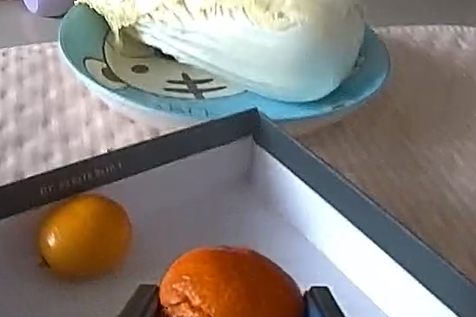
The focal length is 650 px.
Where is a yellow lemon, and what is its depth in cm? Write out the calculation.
Position in the image: (84, 234)
Opposite edges: (36, 249), (131, 226)
Size in pixels = √((131 − 36)² + (249 − 226)²) = 98 px
Real size ≈ 3.9 cm
Distance from the camera = focal length × real size / size in pixels = 650 × 3.9 / 98 = 25.9 cm
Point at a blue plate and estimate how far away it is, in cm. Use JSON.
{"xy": [367, 91], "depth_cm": 36.5}
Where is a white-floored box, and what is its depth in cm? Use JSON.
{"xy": [376, 212], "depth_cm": 25.6}
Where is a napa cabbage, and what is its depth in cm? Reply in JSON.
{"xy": [228, 8], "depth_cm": 35.2}
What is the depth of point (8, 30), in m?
1.453
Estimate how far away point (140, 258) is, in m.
0.273
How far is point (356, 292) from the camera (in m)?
0.271
